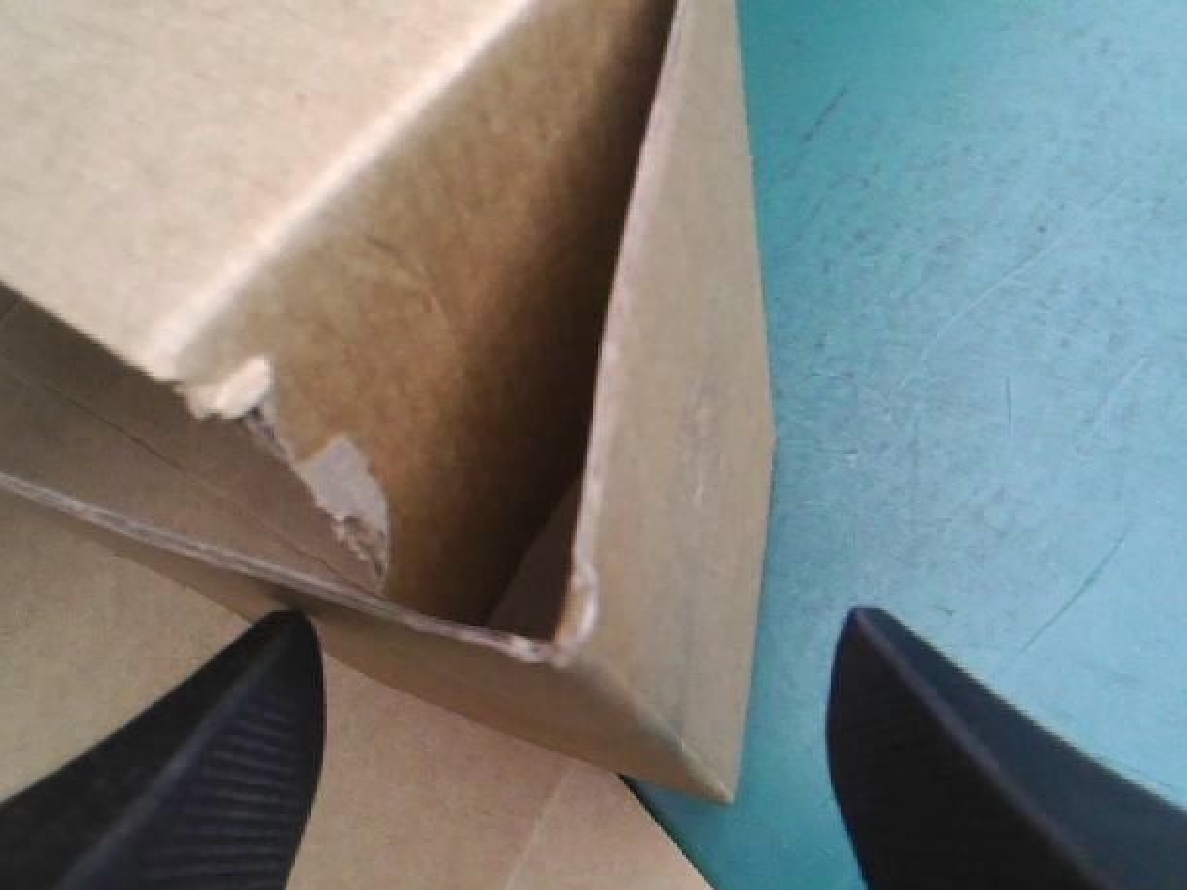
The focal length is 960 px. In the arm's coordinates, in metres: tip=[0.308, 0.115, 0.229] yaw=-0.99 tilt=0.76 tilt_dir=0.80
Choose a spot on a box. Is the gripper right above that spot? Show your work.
Box: at (233, 165)
Spot straight below the gripper: (668, 747)
Offset right in the image ≈ -0.017 m
Offset up in the image ≈ 0.033 m
Image right, in the arm's axes = (cos(yaw), sin(yaw)) = (cos(-0.99), sin(-0.99)) = (0.549, -0.836)
Image up, in the arm's axes = (-sin(yaw), cos(yaw)) = (0.836, 0.549)
Move = offset right * image right + offset up * image up = -0.017 * (0.549, -0.836) + 0.033 * (0.836, 0.549) = (0.018, 0.032) m
New position = tip + move = (0.308, 0.115) + (0.018, 0.032) = (0.326, 0.147) m
Distance to move = sqrt(0.018^2 + 0.032^2) = 0.037 m
Lined up (within 0.02 m)? 0.037 >= 0.02, so no
